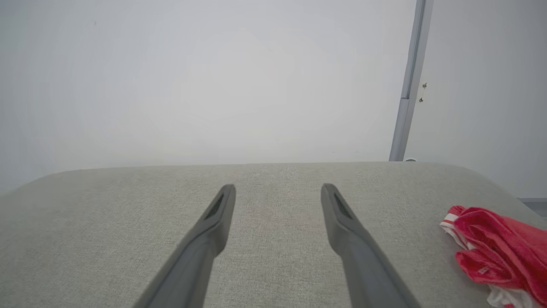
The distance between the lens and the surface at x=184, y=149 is 27 inches.
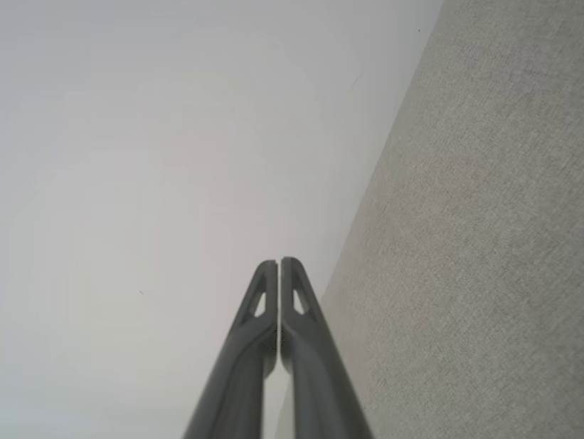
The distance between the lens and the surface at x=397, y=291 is 11 inches.
